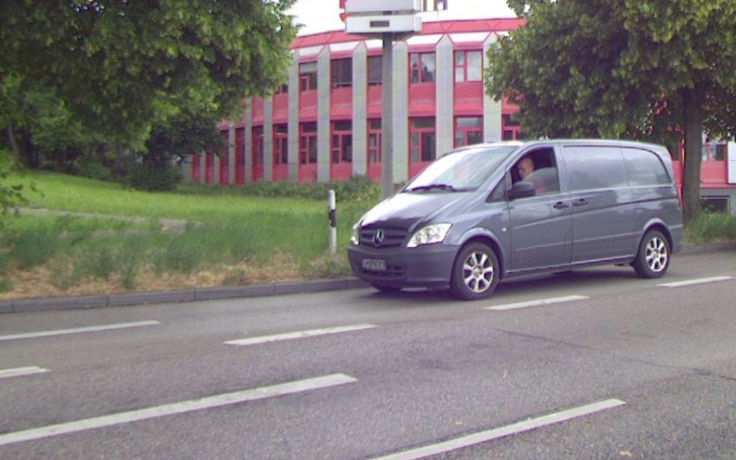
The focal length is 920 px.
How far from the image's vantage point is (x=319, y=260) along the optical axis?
13.0 m

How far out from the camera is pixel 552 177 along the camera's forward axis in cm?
1152

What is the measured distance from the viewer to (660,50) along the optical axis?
1678 cm

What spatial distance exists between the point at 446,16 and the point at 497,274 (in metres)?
31.2

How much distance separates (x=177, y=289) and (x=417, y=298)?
2991 mm

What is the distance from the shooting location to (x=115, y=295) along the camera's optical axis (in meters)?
11.0

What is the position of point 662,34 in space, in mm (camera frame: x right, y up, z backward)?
(5184, 3299, -15762)

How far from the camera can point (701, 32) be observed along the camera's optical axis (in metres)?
16.9

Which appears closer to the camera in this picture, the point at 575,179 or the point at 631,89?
the point at 575,179

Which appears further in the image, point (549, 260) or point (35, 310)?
point (549, 260)

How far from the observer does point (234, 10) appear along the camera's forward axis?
13228mm

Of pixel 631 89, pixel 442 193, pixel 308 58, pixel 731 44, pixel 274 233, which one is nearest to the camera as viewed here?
pixel 442 193

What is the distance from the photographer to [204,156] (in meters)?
53.4

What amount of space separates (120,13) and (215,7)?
1266 millimetres

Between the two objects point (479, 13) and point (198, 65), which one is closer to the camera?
point (198, 65)

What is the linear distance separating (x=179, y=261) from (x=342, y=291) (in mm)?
2129

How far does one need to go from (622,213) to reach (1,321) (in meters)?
7.37

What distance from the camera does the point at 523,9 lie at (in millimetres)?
20227

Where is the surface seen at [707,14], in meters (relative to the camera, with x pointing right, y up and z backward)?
(6.21, 3.77, -16.25)

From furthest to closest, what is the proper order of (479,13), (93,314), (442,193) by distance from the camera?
1. (479,13)
2. (442,193)
3. (93,314)

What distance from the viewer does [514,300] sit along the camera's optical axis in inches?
383

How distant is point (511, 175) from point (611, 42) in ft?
23.0

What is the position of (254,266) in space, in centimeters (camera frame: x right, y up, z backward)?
(-148, -44, -1239)
